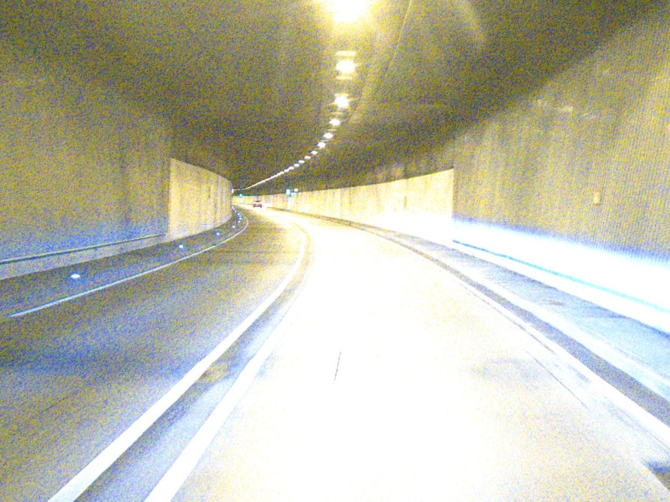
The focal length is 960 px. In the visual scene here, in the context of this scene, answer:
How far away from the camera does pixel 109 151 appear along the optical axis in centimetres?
2290

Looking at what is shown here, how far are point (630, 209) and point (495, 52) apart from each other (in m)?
9.47

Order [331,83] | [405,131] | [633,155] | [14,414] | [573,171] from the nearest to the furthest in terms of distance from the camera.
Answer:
1. [14,414]
2. [633,155]
3. [573,171]
4. [331,83]
5. [405,131]

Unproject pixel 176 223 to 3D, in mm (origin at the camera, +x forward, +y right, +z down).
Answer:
(34047, -5514, -945)

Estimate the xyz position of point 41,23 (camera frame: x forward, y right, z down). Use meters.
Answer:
(17.53, -5.26, -3.91)

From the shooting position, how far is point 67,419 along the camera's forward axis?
23.1 ft

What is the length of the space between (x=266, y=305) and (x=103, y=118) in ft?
31.0

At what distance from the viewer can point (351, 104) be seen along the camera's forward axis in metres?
33.8

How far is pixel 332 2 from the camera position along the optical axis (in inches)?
657

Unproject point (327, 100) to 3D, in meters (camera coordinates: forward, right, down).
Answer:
(32.76, -0.25, -4.94)

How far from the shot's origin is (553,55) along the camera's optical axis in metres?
17.8

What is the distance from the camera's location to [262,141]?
56.8 metres

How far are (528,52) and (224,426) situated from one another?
606 inches

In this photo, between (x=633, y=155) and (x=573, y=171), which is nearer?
(x=633, y=155)

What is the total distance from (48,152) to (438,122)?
21.3m

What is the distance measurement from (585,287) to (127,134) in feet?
45.7

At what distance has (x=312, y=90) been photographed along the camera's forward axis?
29415 mm

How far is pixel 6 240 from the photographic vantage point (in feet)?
53.5

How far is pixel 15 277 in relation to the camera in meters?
16.9

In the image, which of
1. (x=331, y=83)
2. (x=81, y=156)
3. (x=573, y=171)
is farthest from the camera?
(x=331, y=83)

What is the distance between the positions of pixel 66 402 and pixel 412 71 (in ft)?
59.1

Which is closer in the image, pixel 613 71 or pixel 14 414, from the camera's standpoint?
pixel 14 414

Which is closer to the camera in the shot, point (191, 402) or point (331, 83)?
point (191, 402)
